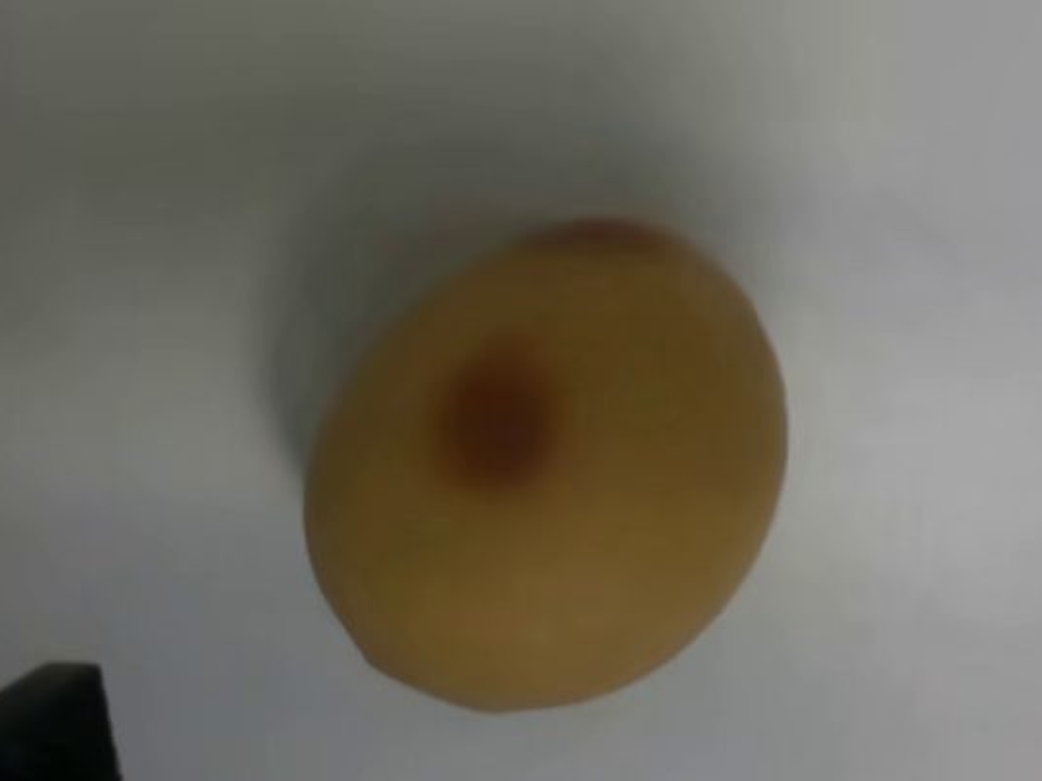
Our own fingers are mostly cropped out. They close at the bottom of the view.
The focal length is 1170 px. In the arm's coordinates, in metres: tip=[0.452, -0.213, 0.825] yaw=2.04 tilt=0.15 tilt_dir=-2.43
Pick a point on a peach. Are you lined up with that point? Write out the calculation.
Peach: pixel (545, 472)
Where the gripper would land: (598, 665)
Error right in the image ≈ -0.006 m
Error up in the image ≈ 0.023 m
Image right, in the arm's axes = (cos(yaw), sin(yaw)) = (cos(2.04), sin(2.04)) = (-0.452, 0.892)
Image up, in the arm's axes = (-sin(yaw), cos(yaw)) = (-0.892, -0.452)
Move = error right × image right + error up × image up = -0.006 × (-0.452, 0.892) + 0.023 × (-0.892, -0.452) = (-0.018, -0.016) m
Target = tip + move = (0.452, -0.213) + (-0.018, -0.016) = (0.434, -0.229) m
Distance to move = √((-0.018)² + (-0.016)²) = 0.024 m
Lined up (within 0.02 m)? 0.024 ≥ 0.02, so no
